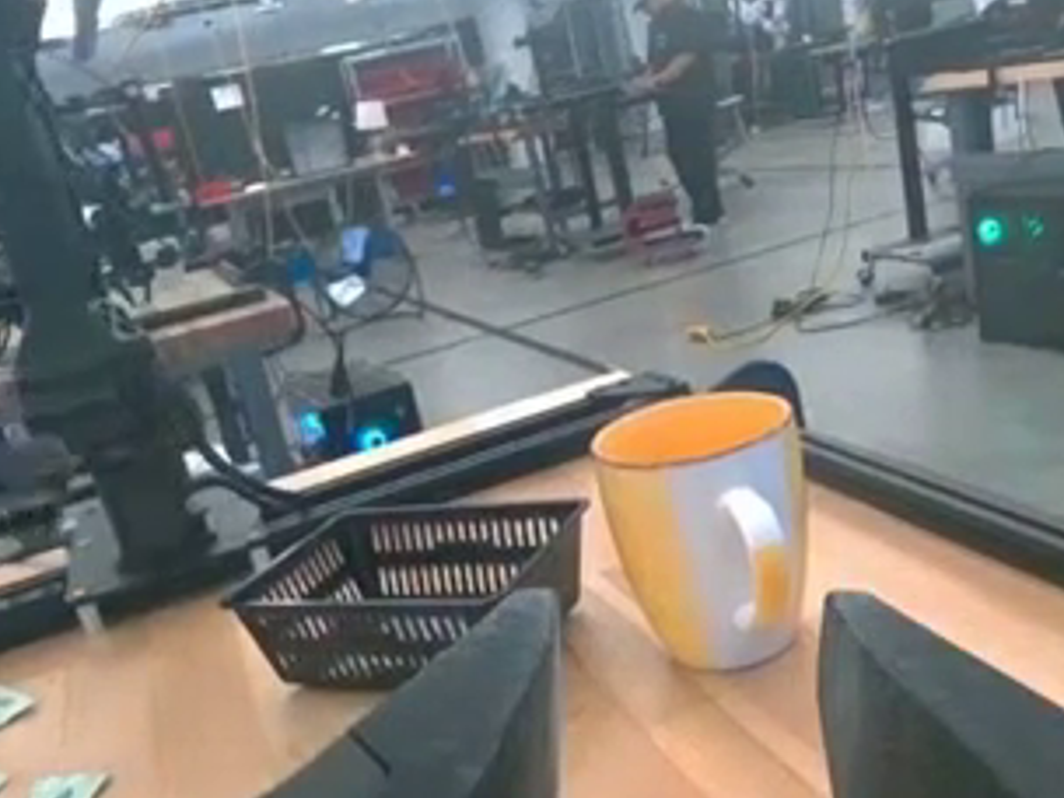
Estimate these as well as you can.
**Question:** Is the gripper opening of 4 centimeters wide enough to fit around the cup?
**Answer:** no

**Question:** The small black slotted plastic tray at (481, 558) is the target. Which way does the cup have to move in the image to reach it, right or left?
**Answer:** left

